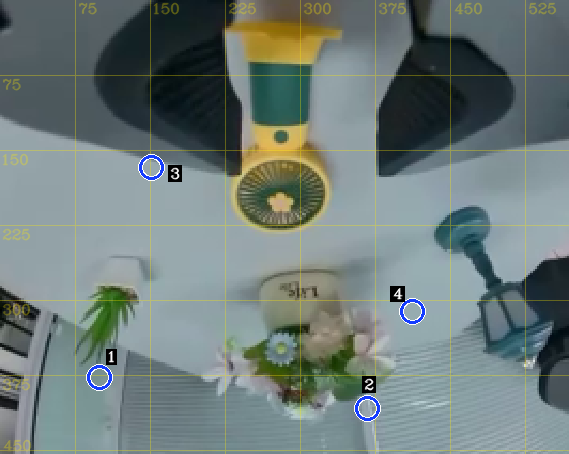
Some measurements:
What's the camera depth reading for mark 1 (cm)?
104.3 centimeters
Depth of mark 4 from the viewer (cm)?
47.3 centimeters
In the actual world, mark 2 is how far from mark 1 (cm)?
146.5 centimeters
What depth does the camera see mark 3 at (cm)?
20.1 centimeters
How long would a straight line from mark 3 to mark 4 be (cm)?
54.4 centimeters
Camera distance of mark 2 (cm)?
62.8 centimeters
